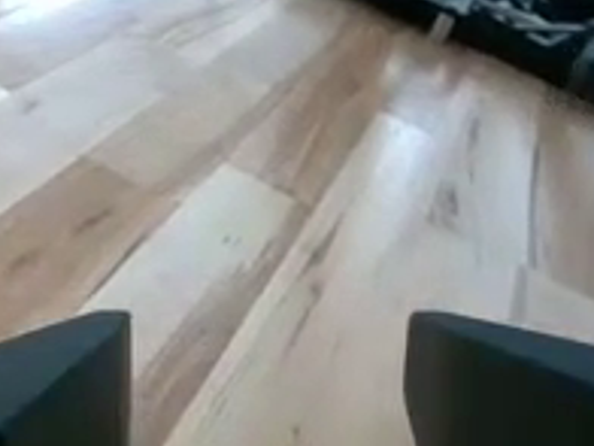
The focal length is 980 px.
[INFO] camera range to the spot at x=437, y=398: 10.2 centimetres
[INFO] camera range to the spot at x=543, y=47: 72.2 centimetres
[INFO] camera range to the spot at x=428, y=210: 46.4 centimetres
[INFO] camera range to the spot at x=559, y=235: 49.9 centimetres
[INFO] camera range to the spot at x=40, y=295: 30.2 centimetres
